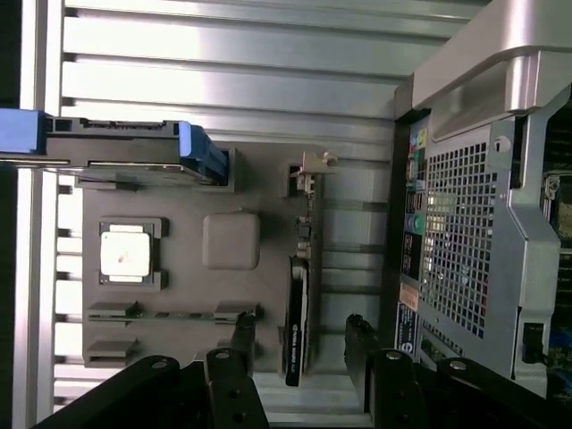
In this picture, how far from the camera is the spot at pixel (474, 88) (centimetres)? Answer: approx. 24 cm
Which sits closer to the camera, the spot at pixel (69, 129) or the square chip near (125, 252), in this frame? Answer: the spot at pixel (69, 129)
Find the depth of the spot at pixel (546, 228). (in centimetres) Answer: approx. 17 cm
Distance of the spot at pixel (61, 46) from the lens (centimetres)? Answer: approx. 32 cm
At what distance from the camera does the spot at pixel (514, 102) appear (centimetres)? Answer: approx. 17 cm
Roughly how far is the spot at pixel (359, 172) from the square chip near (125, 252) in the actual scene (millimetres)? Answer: approx. 223 mm
